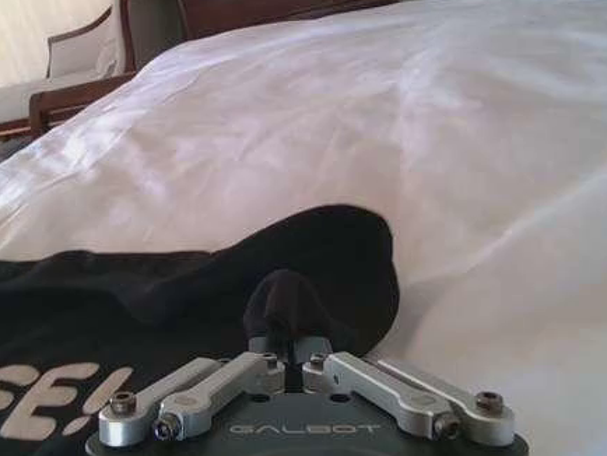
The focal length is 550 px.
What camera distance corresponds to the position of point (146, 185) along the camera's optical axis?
0.574 meters

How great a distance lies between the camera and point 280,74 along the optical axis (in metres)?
0.870

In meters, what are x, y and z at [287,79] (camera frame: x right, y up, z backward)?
(-0.026, 0.230, -0.844)

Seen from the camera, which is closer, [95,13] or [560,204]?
[560,204]

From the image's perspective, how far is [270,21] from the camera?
2859 millimetres

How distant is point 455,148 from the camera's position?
48.7cm

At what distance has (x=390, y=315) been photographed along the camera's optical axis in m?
0.293

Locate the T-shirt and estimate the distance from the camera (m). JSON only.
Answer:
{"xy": [141, 344], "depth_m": 0.318}

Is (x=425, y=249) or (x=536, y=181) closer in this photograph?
(x=425, y=249)

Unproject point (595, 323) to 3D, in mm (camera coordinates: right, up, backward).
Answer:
(140, -46, -274)

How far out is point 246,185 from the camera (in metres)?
0.510

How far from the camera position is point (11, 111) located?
3175 millimetres

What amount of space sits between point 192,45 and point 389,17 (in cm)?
52.5

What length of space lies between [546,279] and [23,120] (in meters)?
3.438

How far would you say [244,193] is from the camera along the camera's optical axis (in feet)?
1.626

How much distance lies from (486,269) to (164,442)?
0.844 ft

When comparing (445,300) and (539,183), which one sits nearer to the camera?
(445,300)

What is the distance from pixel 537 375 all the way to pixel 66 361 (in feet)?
0.833
